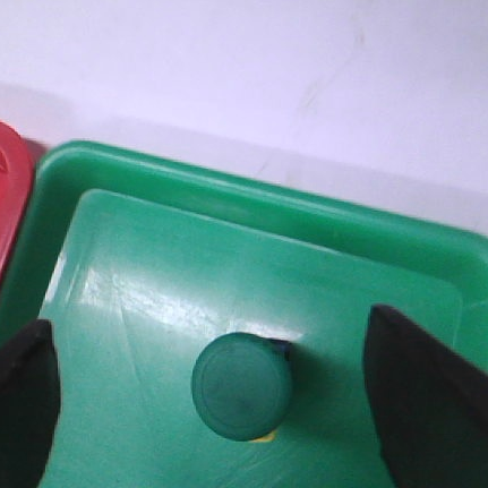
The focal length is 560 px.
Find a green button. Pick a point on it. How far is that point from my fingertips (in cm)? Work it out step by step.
Where the fingertips would meet: at (219, 356), depth ~ 11.7 cm
Green button: at (242, 377), depth ~ 20.6 cm
Ahead = object depth - fingertip depth = 20.6 - 11.7 = 8.9 cm
Right of the fingertips ~ 1.1 cm
Down from the fingertips ~ 3.2 cm
Total distance = sqrt(ahead**2 + right**2 + down**2) = sqrt(8.9**2 + 1.1**2 + 3.2**2) = 9.5 cm
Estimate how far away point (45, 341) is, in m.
0.10
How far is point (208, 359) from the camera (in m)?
0.21
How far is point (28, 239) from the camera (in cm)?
29.5
